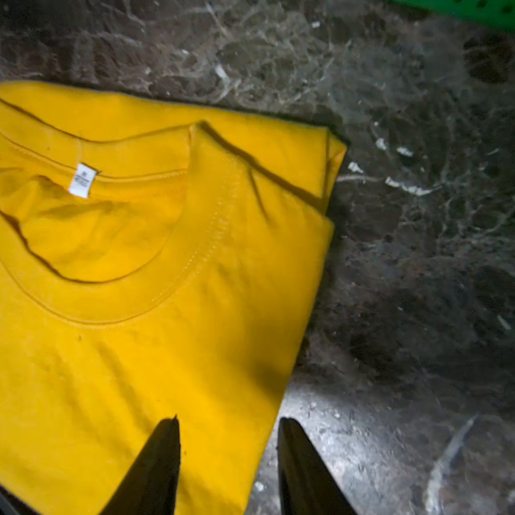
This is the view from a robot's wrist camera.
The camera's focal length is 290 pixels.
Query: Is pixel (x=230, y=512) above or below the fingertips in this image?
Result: Below
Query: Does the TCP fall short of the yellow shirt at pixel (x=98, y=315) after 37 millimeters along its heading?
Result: Yes
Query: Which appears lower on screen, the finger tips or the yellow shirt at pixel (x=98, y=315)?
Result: The finger tips
